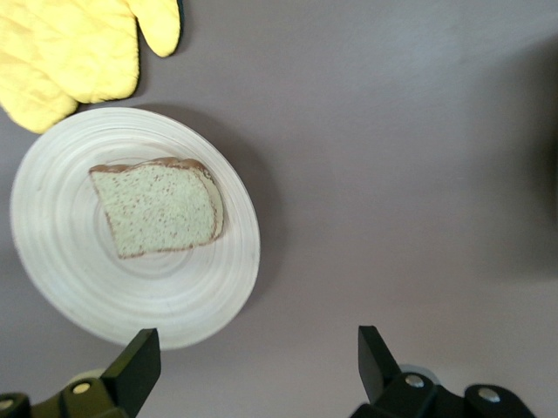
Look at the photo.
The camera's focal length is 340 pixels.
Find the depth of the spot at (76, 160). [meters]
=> 0.391m.
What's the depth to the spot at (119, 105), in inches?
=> 15.4in.
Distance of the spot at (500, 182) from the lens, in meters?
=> 0.384m.
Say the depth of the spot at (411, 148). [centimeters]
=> 38.1cm.
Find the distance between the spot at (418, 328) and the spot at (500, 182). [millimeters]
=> 211mm.
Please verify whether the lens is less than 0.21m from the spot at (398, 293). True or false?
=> False.
